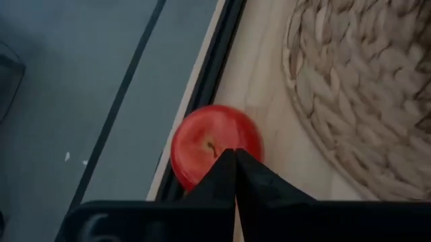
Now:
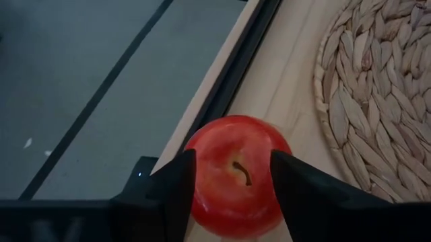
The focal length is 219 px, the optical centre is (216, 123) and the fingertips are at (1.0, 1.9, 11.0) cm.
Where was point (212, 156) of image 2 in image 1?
[190, 139]
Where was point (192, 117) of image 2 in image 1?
[184, 108]
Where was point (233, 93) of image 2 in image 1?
[215, 80]
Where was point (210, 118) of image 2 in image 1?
[198, 106]
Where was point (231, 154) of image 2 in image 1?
[205, 137]
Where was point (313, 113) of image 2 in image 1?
[284, 90]
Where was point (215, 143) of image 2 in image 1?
[193, 128]
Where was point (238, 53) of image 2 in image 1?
[216, 40]
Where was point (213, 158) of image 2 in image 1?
[191, 141]
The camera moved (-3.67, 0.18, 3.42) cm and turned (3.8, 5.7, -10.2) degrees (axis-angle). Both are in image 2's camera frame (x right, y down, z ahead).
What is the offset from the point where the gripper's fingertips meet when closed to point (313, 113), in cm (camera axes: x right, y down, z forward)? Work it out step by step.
Same point in image 1: (284, 90)
Lens distortion: small
With the camera's turn undone = (284, 90) rotated by (-3.8, -5.7, 10.2) degrees = (264, 116)
Parallax in x = 264 - 313 = -49 px
Pixels from centre = 264 - 216 = 48 px
Depth = (focal length * move right - pixels from centre * move ahead) / parallax = (219 * (-3.67) - 48 * 3.42) / (-49) = (-803.73 - 164.16) / (-49) = -967.89 / (-49) = 19.8 cm
Right of the camera = (x - centre x) * depth / focal length = (313 - 216) * 19.8 / 219 = 8.8 cm
Down from the camera = (y - centre y) * depth / focal length = (113 - 123) * 19.8 / 219 = -0.9 cm
Offset = (right, down, depth) - fingertips = (8.8, -0.9, 19.8) - (1.0, 1.9, 11.0) = (7.8, -2.8, 8.8) cm
Between the fingers? no
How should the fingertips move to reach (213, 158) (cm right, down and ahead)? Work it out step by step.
Same point in image 1: (191, 141)
Lens distortion: small
With the camera's turn undone = (191, 141) rotated by (-3.8, -5.7, 10.2) degrees = (164, 149)
Parallax in x = 164 - 213 = -49 px
Pixels from centre = 164 - 216 = -52 px
Depth = (focal length * move right - pixels from centre * move ahead) / parallax = (219 * (-3.67) - (-52) * 3.42) / (-49) = (-803.73 - (-177.84)) / (-49) = -625.89 / (-49) = 12.8 cm
Right of the camera = (x - centre x) * depth / focal length = (213 - 216) * 12.8 / 219 = -0.2 cm
Down from the camera = (y - centre y) * depth / focal length = (158 - 123) * 12.8 / 219 = 2.0 cm
Offset = (right, down, depth) - fingertips = (-0.2, 2.0, 12.8) - (1.0, 1.9, 11.0) = (-1.2, 0.1, 1.8) cm
Between the fingers? no
